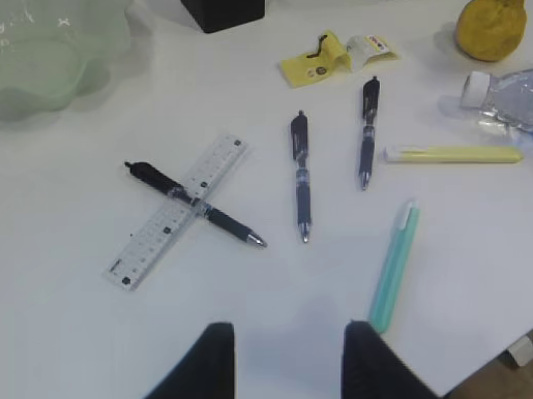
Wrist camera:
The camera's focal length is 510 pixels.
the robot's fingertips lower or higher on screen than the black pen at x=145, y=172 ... Lower.
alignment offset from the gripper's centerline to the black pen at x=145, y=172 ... Left by 12 cm and down by 4 cm.
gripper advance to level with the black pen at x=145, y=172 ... 32 cm.
